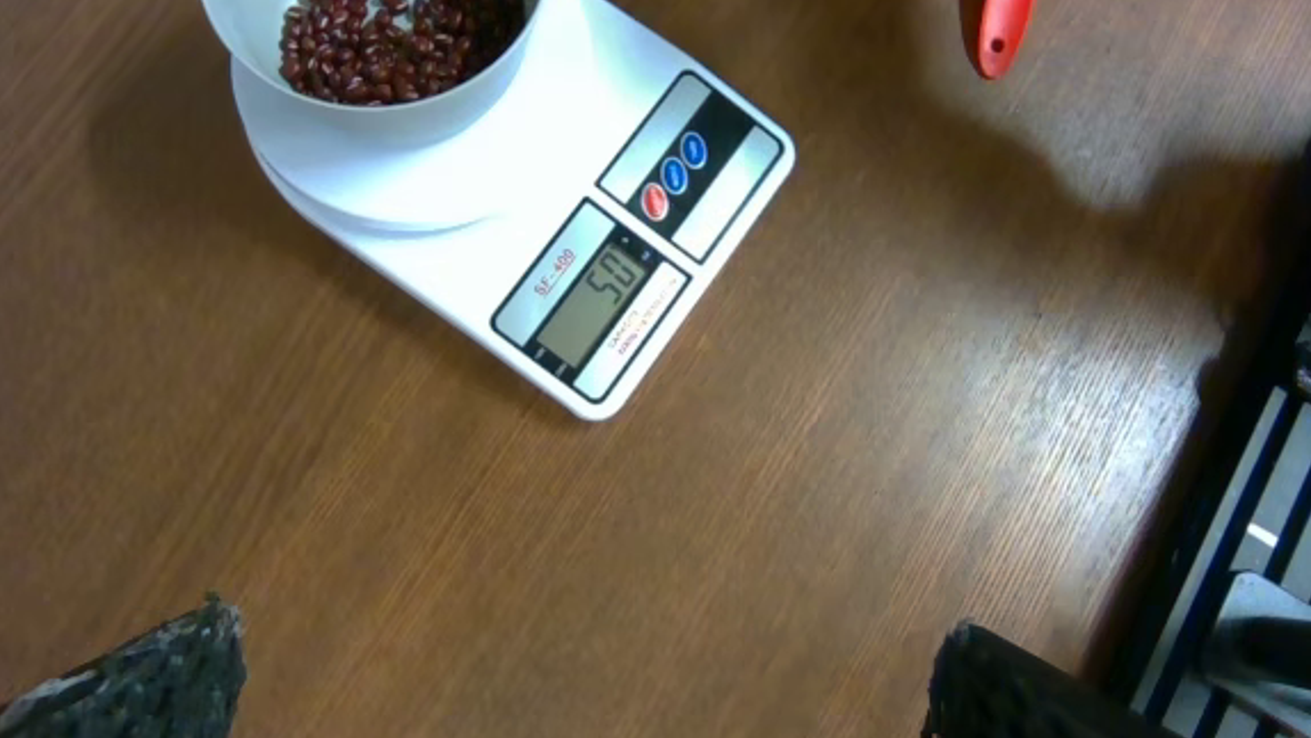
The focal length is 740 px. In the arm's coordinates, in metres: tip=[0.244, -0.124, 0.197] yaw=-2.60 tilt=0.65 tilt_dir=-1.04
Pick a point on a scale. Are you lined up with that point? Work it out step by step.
Scale: pixel (556, 225)
Going straight down, the gripper lands at: (591, 579)
Error right in the picture: about -0.015 m
Error up in the picture: about 0.141 m
Picture right, in the arm's axes = (cos(yaw), sin(yaw)) = (cos(-2.60), sin(-2.60)) = (-0.857, -0.516)
Picture up, in the arm's axes = (-sin(yaw), cos(yaw)) = (0.516, -0.857)
Move = error right * picture right + error up * picture up = -0.015 * (-0.857, -0.516) + 0.141 * (0.516, -0.857) = (0.086, -0.113) m
Target = tip + move = (0.244, -0.124) + (0.086, -0.113) = (0.330, -0.237) m
Distance to move = sqrt(0.086^2 + (-0.113)^2) = 0.142 m
Lined up (within 0.02 m)? 0.142 >= 0.02, so no
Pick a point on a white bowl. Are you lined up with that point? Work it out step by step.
White bowl: pixel (444, 113)
Going straight down, the gripper lands at: (591, 579)
Error right in the picture: about -0.052 m
Error up in the picture: about 0.158 m
Picture right, in the arm's axes = (cos(yaw), sin(yaw)) = (cos(-2.60), sin(-2.60)) = (-0.857, -0.516)
Picture up, in the arm's axes = (-sin(yaw), cos(yaw)) = (0.516, -0.857)
Move = error right * picture right + error up * picture up = -0.052 * (-0.857, -0.516) + 0.158 * (0.516, -0.857) = (0.126, -0.109) m
Target = tip + move = (0.244, -0.124) + (0.126, -0.109) = (0.370, -0.233) m
Distance to move = sqrt(0.126^2 + (-0.109)^2) = 0.167 m
Lined up (within 0.02 m)? 0.167 >= 0.02, so no
